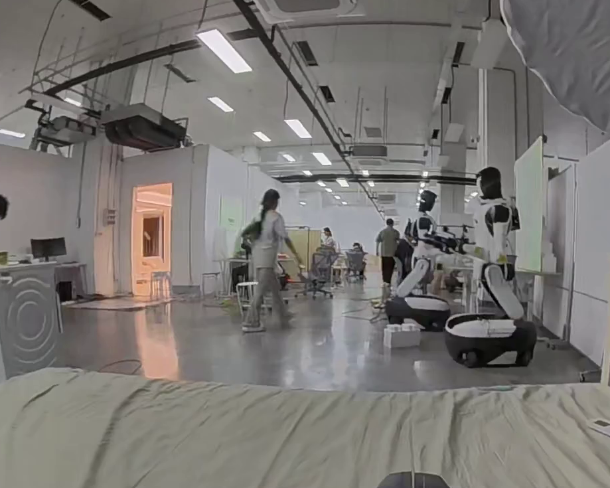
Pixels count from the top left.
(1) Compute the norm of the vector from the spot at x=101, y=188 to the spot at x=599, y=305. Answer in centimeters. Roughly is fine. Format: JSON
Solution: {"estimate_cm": 831}
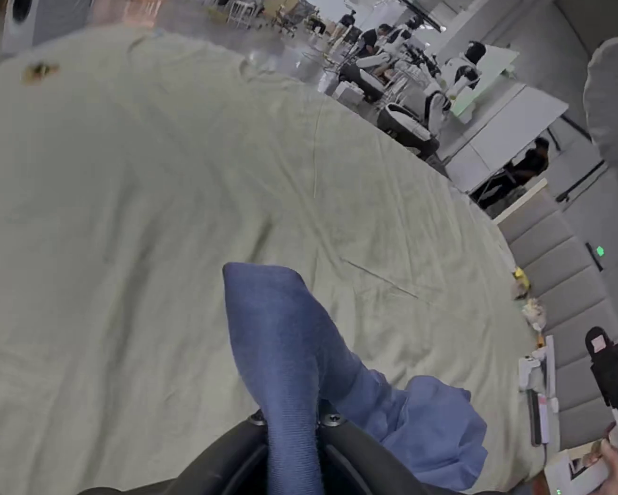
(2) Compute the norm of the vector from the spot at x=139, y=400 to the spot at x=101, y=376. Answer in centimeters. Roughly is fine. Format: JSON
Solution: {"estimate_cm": 4}
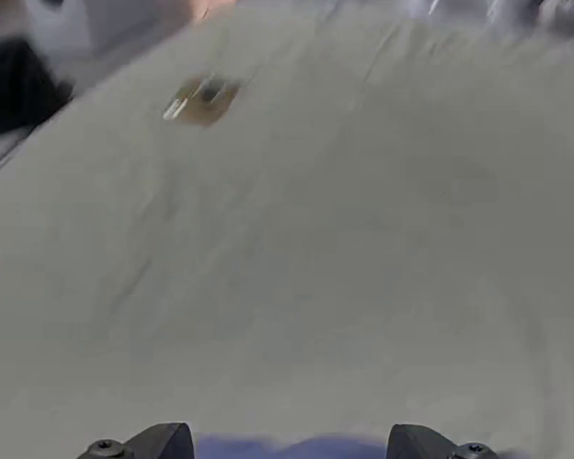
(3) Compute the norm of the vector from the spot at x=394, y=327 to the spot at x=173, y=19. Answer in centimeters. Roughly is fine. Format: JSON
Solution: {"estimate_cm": 269}
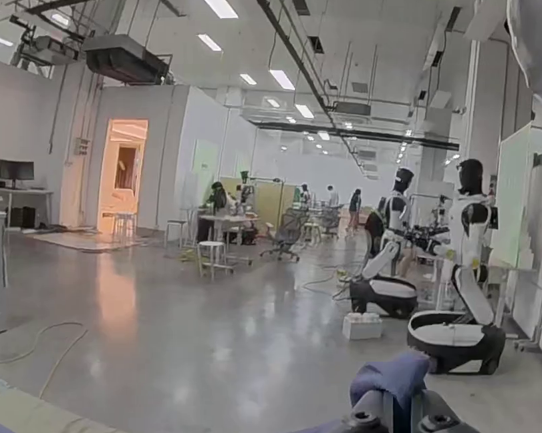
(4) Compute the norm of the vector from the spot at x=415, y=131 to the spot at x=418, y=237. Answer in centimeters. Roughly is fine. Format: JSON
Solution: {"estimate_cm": 481}
